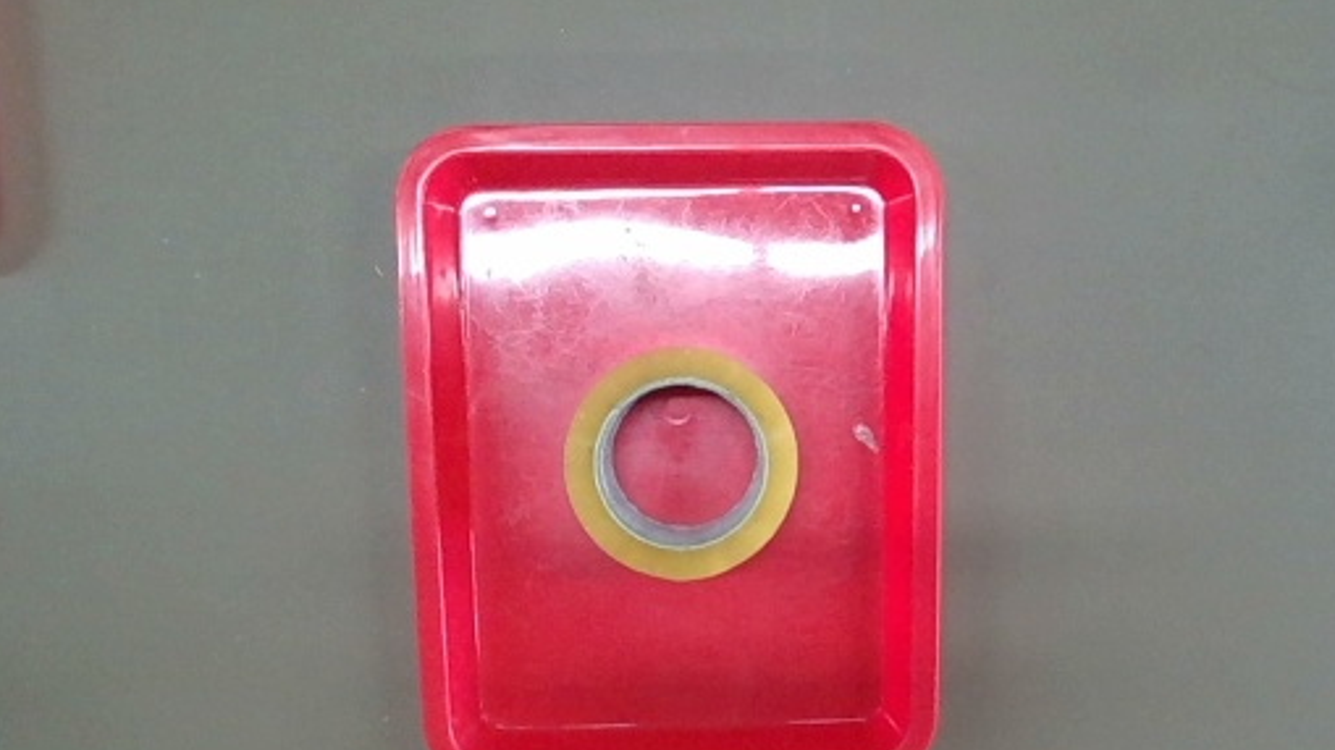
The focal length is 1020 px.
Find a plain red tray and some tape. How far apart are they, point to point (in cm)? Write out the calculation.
Plain red tray: pixel (565, 250), depth ≈ 51.7 cm
Tape: pixel (670, 552), depth ≈ 48.7 cm
Gap across the image ≈ 16.2 cm
Depth gap = 51.7 − 48.7 = 3.0 cm
Total distance = √(gap across the image² + depth gap²) = √(16.2² + 3.0²) = 16.5 cm
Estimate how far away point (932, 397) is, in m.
0.506
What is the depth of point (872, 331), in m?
0.525
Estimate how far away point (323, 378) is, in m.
0.524
